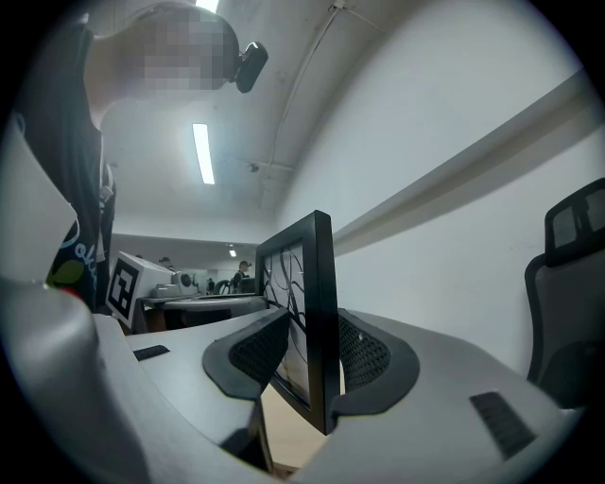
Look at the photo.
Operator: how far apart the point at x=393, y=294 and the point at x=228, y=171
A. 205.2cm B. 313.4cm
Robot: B
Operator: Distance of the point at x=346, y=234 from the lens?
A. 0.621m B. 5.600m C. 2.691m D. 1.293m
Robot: D
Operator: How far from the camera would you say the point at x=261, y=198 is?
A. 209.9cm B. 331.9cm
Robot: B
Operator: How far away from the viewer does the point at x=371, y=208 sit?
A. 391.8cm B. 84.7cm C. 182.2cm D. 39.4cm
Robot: B
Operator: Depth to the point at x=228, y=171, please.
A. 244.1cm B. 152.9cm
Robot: A
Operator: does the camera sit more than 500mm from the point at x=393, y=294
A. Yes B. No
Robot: A
